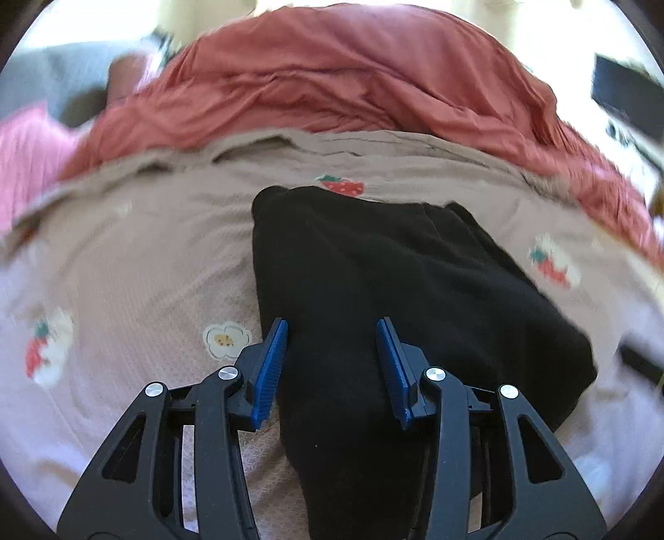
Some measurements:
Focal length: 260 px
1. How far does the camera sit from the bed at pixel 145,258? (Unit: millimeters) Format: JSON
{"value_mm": 209}
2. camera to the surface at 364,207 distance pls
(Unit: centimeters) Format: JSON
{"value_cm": 19}
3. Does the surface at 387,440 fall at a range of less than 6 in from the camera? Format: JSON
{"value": true}
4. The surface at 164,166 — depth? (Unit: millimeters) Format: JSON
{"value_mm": 347}
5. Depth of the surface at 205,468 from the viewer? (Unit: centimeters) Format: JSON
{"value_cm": 4}
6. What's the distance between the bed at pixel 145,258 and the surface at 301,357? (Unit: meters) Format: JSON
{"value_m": 0.21}
